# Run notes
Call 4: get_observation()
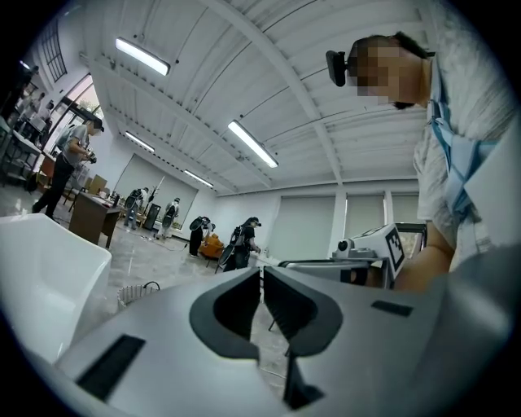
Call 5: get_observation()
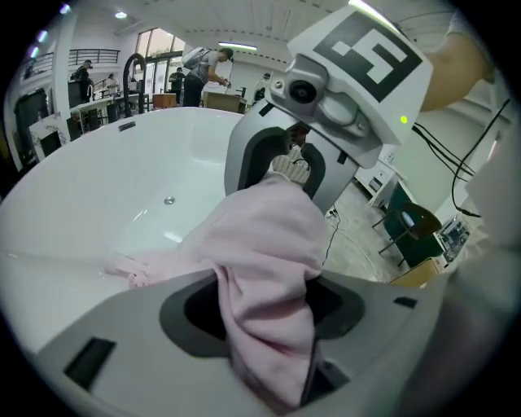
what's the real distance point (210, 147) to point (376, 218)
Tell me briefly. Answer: About 8.2 feet, straight-line.
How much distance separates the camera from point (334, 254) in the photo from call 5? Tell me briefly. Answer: The depth is 2.8 feet.
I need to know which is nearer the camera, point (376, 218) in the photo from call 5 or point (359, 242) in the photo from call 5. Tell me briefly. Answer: Point (359, 242) in the photo from call 5.
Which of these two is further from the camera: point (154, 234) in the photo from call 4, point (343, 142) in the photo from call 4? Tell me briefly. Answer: Point (154, 234) in the photo from call 4, by depth.
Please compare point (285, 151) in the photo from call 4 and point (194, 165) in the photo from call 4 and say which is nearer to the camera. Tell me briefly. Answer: Point (285, 151) in the photo from call 4, by the look of it.
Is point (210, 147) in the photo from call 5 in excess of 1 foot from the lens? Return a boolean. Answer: true
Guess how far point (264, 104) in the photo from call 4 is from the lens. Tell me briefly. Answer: It's roughly 5.1 feet from the lens.
